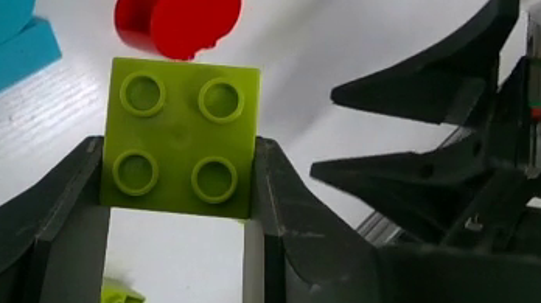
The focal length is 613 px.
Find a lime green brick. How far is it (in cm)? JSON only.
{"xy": [181, 136], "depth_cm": 12.7}
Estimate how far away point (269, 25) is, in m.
0.399
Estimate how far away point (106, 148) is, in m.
0.128
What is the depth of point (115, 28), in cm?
31.8
